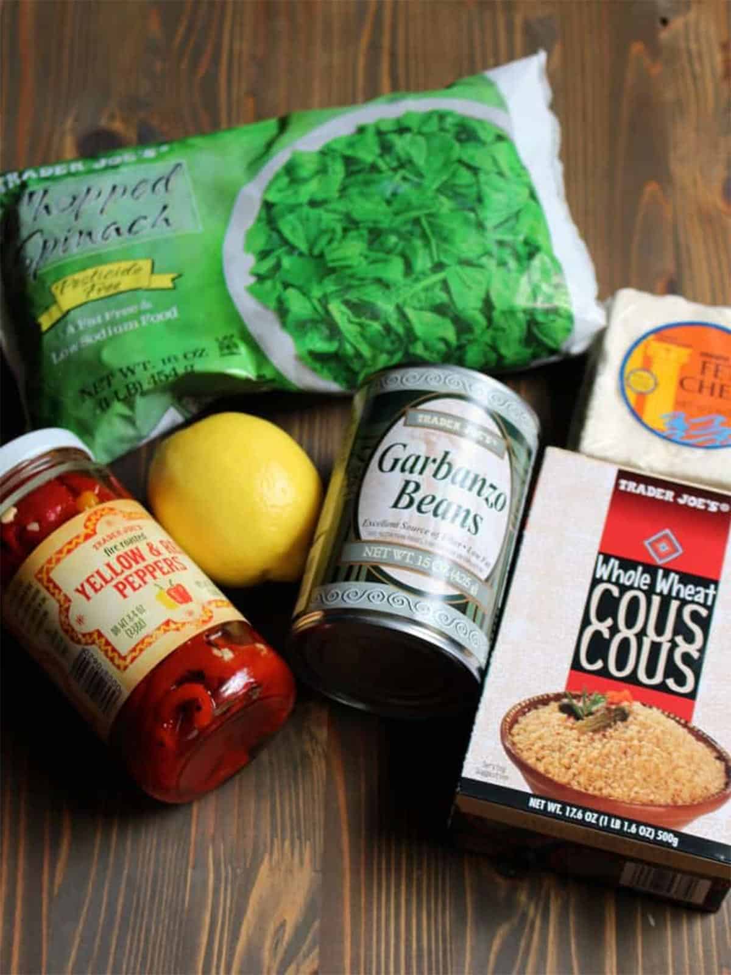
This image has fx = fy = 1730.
Does the yellow lemon at (237,497) measure less than 4 centimeters from side to side? Answer yes or no.
No

How far does the can rim at (378,623) extend at its longest (centimetres)? Reply in plain English.
Roughly 7.1 centimeters.

Let's figure out how wide the can of garbanzo beans at (415,541) is. Measure in centimetres. Reply in plain English.
Close to 7.1 centimeters.

The can rim at (378,623) — depth (centimetres)? Reply in plain English.
61.3 centimeters.

What's the span of the can of garbanzo beans at (415,541) along its longest direction (centimetres)? Reply in plain English.
Approximately 12.9 centimeters.

Estimate depth: the yellow lemon at (237,497). Measure in centimetres. Reply in plain English.
It's about 64.6 centimeters away.

Where along the depth axis is the can of garbanzo beans at (415,541), counting from the camera (centimetres)? Reply in plain English.
It's about 62.3 centimeters away.

